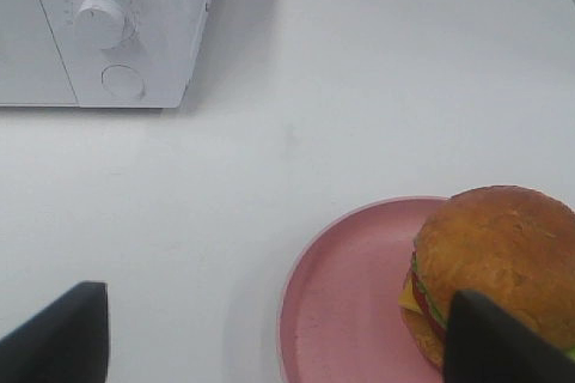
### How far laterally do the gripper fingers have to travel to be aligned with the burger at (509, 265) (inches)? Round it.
Right by 5 in.

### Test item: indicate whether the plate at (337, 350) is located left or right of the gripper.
Right.

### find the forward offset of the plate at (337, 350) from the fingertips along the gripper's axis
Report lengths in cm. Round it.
21 cm.

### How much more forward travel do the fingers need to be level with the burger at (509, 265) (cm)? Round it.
16 cm.

